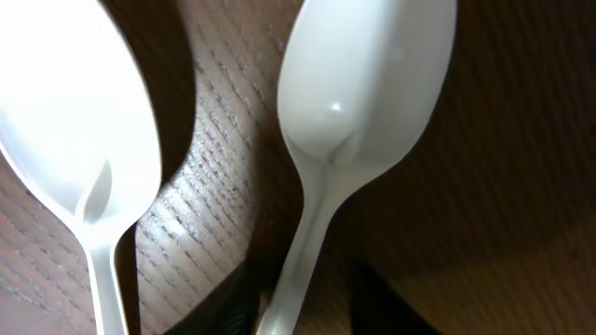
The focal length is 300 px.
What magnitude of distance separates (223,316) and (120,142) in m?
0.045

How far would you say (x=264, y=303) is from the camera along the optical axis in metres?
0.098

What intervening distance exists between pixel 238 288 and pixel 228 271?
0.072 ft

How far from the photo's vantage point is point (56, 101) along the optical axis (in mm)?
63

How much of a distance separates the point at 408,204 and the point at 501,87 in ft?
0.121

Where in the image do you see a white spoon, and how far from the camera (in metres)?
(362, 84), 0.068 metres

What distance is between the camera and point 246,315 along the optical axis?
8.2cm

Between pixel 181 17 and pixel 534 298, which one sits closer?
pixel 181 17

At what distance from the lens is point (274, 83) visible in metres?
0.072

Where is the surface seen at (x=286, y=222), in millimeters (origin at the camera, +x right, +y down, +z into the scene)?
(-4, 16, 87)

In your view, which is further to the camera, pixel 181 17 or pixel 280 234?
pixel 280 234

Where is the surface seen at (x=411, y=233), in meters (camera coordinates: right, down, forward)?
(0.033, 0.019, 0.089)

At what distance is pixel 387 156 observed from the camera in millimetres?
78

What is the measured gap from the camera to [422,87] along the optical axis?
0.072 metres

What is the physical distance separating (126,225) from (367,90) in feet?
0.233

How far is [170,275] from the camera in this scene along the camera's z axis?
95 mm

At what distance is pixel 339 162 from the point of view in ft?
0.261
